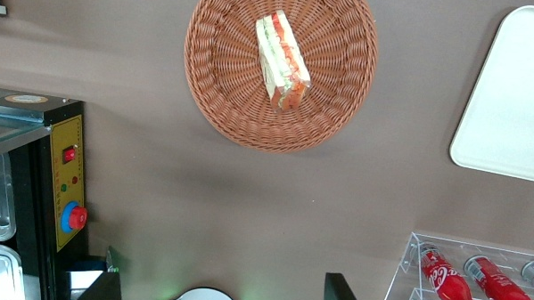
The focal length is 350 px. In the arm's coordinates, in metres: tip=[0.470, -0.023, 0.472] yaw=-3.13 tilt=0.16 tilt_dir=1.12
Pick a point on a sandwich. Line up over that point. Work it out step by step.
Sandwich: at (282, 60)
Where the gripper would land: (261, 116)
Offset right in the image ≈ 0.031 m
Offset up in the image ≈ 0.094 m
Image right, in the arm's axes = (cos(yaw), sin(yaw)) = (cos(-3.13), sin(-3.13)) = (-1.000, -0.012)
Image up, in the arm's axes = (-sin(yaw), cos(yaw)) = (0.012, -1.000)
Move = offset right × image right + offset up × image up = 0.031 × (-1.000, -0.012) + 0.094 × (0.012, -1.000) = (-0.030, -0.094) m
Target = tip + move = (0.470, -0.023) + (-0.030, -0.094) = (0.440, -0.117) m
Distance to move = √((-0.030)² + (-0.094)²) = 0.099 m
Lined up before moving (within 0.02 m)? 0.099 ≥ 0.02, so no
